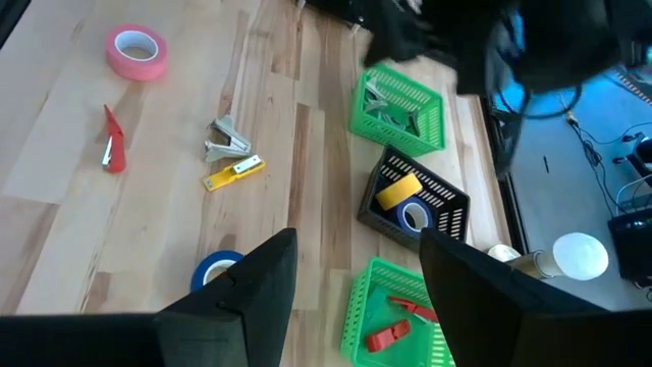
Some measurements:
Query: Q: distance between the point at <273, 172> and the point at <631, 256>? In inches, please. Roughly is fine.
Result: 109 in.
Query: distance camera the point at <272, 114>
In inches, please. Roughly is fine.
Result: 18 in.
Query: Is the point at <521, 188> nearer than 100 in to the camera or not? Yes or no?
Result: Yes.
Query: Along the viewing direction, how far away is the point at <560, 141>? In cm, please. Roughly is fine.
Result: 256 cm.
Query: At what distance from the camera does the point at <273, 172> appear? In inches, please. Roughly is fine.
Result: 16 in.
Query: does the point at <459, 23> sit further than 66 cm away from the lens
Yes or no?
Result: No.
